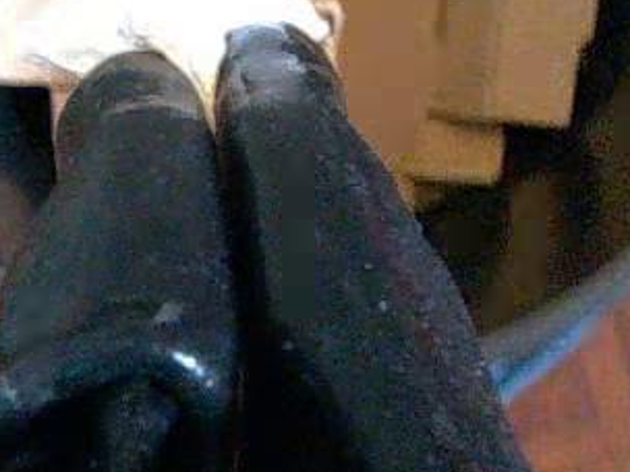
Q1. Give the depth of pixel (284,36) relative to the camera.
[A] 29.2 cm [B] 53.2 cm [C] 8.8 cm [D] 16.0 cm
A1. C

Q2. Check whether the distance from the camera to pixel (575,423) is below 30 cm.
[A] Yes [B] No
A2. B

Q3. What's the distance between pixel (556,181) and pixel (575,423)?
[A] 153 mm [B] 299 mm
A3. B

